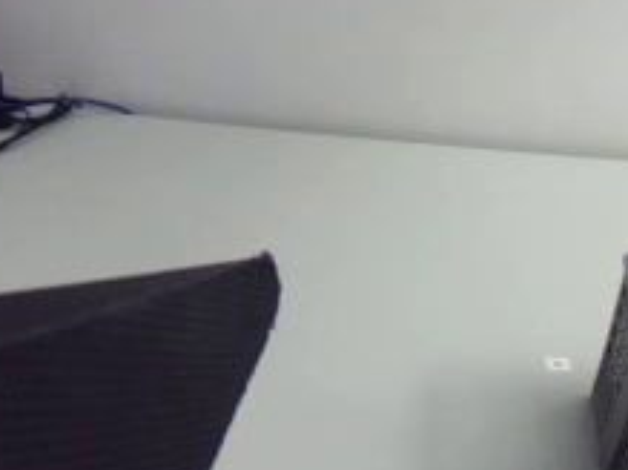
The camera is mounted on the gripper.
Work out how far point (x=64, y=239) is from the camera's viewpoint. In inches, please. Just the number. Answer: 22.7
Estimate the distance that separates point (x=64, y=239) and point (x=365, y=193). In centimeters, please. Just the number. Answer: 30.5
